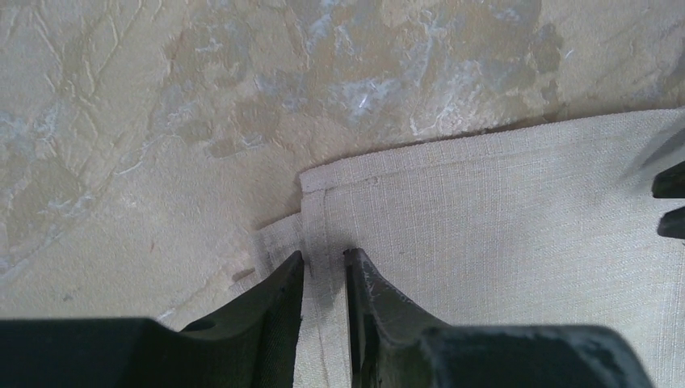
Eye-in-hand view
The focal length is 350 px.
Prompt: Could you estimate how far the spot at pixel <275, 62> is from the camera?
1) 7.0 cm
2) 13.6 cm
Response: 2

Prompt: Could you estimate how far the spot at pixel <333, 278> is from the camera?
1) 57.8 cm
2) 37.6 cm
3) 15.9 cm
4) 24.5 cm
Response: 3

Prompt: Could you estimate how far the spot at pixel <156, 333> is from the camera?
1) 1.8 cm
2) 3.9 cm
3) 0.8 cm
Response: 2

